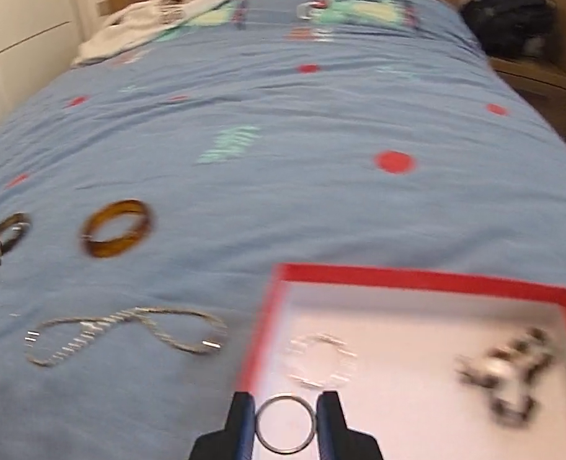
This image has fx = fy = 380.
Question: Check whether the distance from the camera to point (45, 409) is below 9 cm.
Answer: No.

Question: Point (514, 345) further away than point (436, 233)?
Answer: No.

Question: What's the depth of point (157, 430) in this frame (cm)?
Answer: 19.6 cm.

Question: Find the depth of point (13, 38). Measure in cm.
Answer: 121.4 cm.

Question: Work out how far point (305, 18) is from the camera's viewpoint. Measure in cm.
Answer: 109.6 cm.

